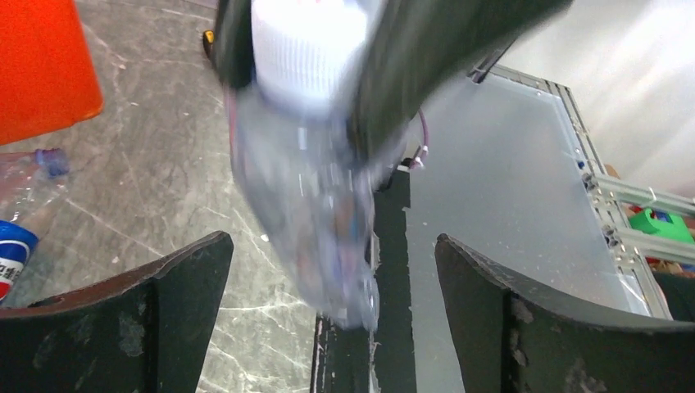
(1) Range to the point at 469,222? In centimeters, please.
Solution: Roughly 54.4 cm
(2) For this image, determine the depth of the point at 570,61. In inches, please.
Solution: Roughly 34.6 in
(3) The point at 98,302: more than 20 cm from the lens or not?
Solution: No
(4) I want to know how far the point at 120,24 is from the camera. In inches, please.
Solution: Roughly 21.5 in
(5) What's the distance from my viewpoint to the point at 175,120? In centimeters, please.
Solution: Roughly 48.6 cm
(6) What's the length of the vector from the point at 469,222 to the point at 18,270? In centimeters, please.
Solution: Roughly 53.8 cm
